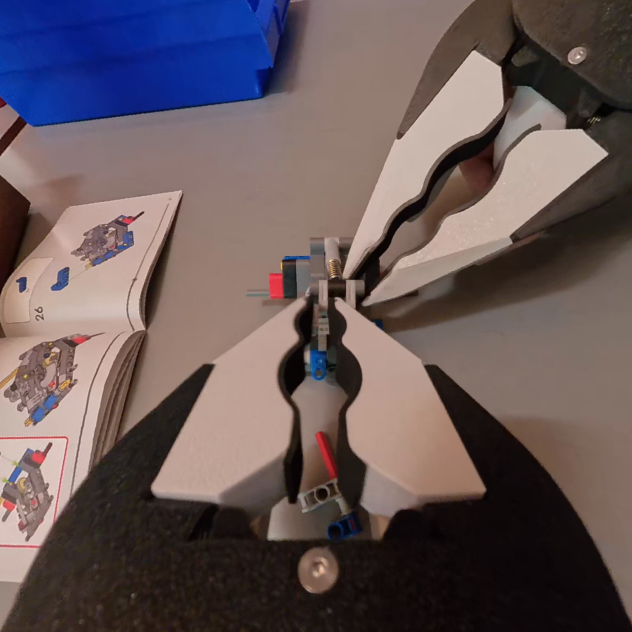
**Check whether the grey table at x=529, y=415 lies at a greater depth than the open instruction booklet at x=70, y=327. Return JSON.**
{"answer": false}

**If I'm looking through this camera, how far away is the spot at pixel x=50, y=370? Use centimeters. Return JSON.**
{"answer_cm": 19.8}

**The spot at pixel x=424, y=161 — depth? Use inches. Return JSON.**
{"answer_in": 5.6}

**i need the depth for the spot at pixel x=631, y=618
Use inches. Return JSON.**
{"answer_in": 4.6}

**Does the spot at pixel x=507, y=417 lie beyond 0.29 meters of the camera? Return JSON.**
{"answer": false}

